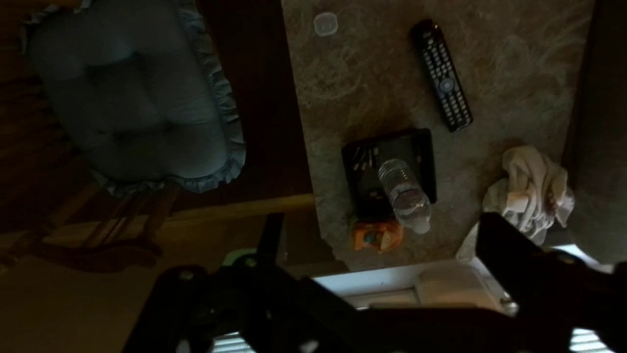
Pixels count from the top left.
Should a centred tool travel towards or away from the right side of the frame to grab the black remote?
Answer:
Towards.
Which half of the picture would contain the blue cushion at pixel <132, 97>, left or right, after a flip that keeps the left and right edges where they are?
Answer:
Left.
